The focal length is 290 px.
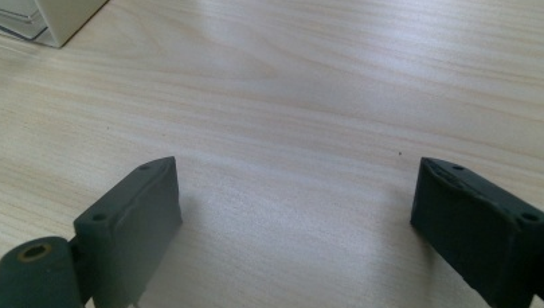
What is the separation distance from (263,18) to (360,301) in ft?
0.59

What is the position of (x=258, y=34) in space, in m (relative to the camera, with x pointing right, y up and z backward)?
(-0.009, 0.079, -0.193)

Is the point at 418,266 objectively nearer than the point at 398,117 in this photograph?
Yes

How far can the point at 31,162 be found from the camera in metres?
0.15

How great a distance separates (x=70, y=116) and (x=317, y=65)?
144 millimetres

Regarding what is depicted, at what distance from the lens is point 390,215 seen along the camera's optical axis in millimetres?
129

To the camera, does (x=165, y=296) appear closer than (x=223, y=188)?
Yes

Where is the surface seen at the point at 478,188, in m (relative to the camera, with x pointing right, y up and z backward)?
(0.054, -0.009, -0.076)

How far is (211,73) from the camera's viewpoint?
17.5 cm

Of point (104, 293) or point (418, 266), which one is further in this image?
point (418, 266)

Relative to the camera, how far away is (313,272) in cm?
11.8

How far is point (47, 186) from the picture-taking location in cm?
14.0

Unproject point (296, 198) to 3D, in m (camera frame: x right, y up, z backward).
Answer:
(0.011, -0.020, -0.134)

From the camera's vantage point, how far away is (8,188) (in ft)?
0.46

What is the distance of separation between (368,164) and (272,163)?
47 mm

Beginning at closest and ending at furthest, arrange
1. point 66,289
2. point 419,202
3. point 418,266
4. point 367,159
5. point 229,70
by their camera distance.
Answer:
1. point 66,289
2. point 419,202
3. point 418,266
4. point 367,159
5. point 229,70

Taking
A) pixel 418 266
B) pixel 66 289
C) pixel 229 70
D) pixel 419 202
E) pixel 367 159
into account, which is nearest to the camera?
pixel 66 289

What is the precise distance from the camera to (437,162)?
0.09 meters

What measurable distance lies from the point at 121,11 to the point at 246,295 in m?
0.21

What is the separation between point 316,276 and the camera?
0.12 metres

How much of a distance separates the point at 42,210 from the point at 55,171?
0.02 metres

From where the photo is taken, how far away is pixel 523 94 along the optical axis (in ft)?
0.53

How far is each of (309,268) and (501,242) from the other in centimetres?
6.9
